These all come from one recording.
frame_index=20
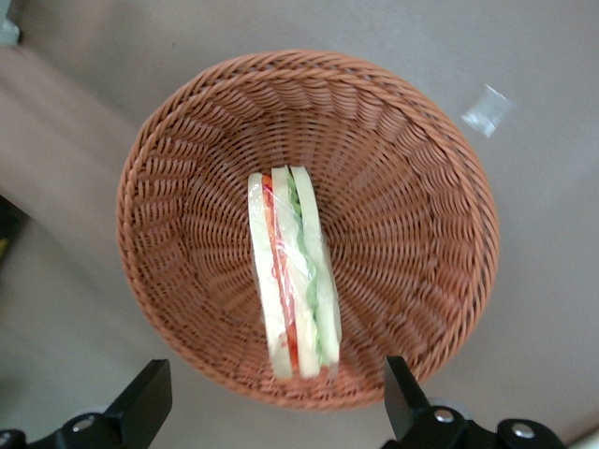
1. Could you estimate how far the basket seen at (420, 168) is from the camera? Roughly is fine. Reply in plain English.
28 centimeters, roughly.
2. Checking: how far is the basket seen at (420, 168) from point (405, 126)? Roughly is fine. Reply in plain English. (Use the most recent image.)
About 4 centimeters apart.
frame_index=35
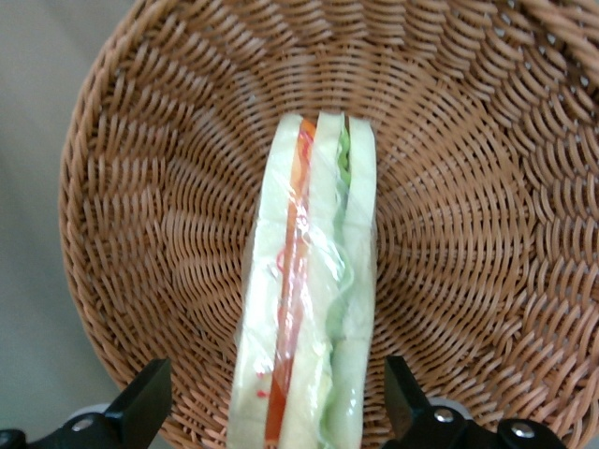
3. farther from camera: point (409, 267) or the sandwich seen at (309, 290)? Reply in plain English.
That's point (409, 267).
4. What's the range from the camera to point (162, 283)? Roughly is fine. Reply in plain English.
Depth: 24 centimeters.
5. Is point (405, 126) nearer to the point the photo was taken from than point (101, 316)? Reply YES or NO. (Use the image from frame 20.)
YES
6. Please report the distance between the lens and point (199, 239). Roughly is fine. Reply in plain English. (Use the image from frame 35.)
Roughly 23 centimeters from the viewpoint.
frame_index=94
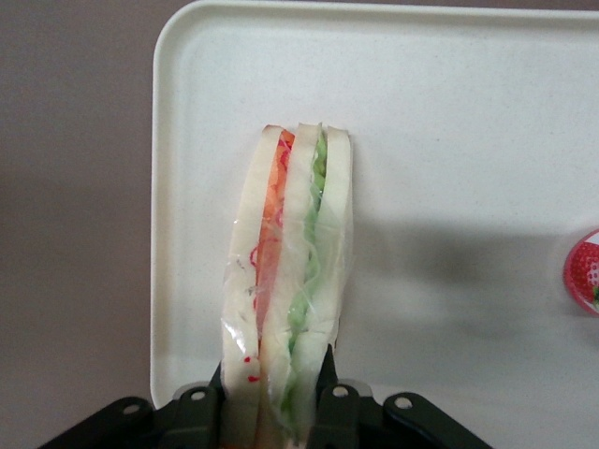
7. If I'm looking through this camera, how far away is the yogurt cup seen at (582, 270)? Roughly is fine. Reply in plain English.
Depth: 17 centimeters.
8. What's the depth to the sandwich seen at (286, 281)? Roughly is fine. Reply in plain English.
14 centimeters from the camera.
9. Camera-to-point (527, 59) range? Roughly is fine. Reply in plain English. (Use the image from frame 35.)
Looks like 15 centimeters.
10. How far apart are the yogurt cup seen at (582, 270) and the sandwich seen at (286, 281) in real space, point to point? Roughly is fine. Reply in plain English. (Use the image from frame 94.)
I get 15 centimeters.
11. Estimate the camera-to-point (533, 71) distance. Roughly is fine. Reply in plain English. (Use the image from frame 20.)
Approximately 27 centimeters.
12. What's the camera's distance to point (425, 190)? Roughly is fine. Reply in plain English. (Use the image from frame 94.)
About 19 centimeters from the camera.
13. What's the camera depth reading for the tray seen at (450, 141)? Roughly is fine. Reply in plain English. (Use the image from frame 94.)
19 centimeters.
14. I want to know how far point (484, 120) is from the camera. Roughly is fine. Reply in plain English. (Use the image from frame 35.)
Around 19 centimeters.
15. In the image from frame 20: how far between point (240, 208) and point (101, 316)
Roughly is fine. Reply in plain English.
Just about 22 centimeters.
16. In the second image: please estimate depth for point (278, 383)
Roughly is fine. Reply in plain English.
Estimated at 12 centimeters.
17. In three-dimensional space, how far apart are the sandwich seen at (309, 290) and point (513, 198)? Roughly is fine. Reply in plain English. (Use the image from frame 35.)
About 13 centimeters, straight-line.
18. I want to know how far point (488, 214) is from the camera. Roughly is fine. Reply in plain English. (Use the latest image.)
Maybe 19 centimeters.
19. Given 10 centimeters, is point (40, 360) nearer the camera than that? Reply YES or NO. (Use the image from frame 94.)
NO
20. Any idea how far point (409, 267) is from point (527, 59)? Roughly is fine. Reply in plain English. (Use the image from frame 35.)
Looks like 12 centimeters.
